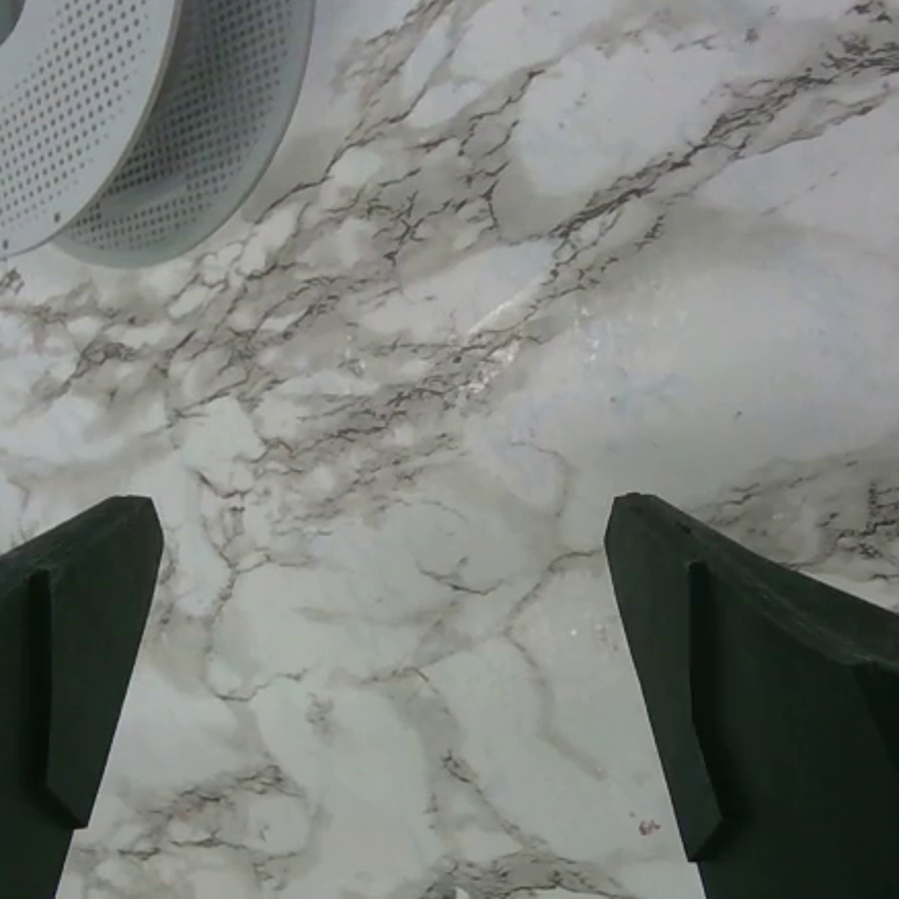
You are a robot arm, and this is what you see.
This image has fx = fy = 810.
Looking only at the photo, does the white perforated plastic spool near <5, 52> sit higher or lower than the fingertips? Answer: higher
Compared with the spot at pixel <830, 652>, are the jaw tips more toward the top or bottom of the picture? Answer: top
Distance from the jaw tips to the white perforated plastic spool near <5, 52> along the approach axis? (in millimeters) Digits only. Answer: 195
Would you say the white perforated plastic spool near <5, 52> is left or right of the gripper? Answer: left
